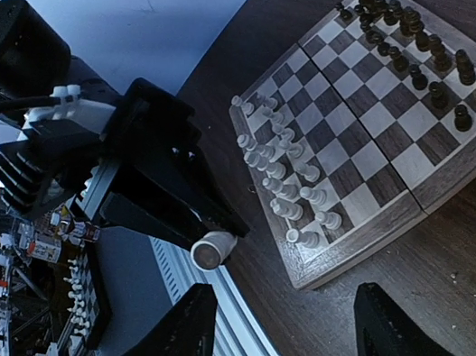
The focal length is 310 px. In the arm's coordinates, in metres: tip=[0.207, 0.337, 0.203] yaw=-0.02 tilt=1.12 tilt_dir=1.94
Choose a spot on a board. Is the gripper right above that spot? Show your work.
Board: pixel (390, 153)
Where the gripper would land: (423, 294)
Gap right in the picture ≈ -0.001 m
Gap up in the picture ≈ 0.126 m
Picture right, in the arm's axes = (cos(yaw), sin(yaw)) = (cos(-0.02), sin(-0.02)) = (1.000, -0.020)
Picture up, in the arm's axes = (-sin(yaw), cos(yaw)) = (0.020, 1.000)
Move = gap right × picture right + gap up × picture up = -0.001 × (1.000, -0.020) + 0.126 × (0.020, 1.000) = (0.002, 0.126) m
Goal = tip + move = (0.207, 0.337) + (0.002, 0.126) = (0.209, 0.463) m
Distance to move = √(0.002² + 0.126²) = 0.126 m
Lined up (within 0.02 m)? 0.126 ≥ 0.02, so no
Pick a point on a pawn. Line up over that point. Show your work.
Pawn: pixel (462, 119)
Where the gripper would land: (423, 294)
Gap right in the picture ≈ 0.072 m
Gap up in the picture ≈ 0.125 m
Picture right, in the arm's axes = (cos(yaw), sin(yaw)) = (cos(-0.02), sin(-0.02)) = (1.000, -0.020)
Picture up, in the arm's axes = (-sin(yaw), cos(yaw)) = (0.020, 1.000)
Move = gap right × picture right + gap up × picture up = 0.072 × (1.000, -0.020) + 0.125 × (0.020, 1.000) = (0.074, 0.124) m
Goal = tip + move = (0.207, 0.337) + (0.074, 0.124) = (0.281, 0.461) m
Distance to move = √(0.074² + 0.124²) = 0.144 m
Lined up before moving (within 0.02 m)? 0.144 ≥ 0.02, so no
